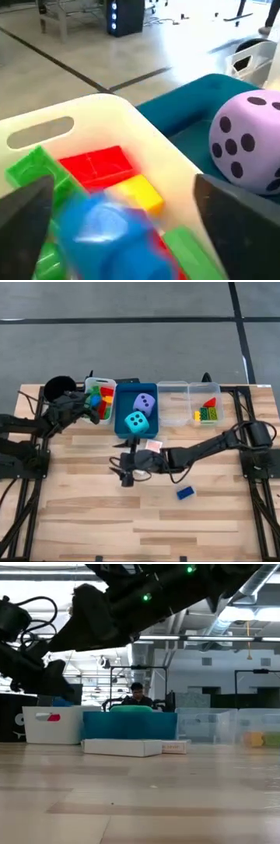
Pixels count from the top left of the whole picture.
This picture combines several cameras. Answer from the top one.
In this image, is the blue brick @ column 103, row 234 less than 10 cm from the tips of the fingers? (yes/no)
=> yes
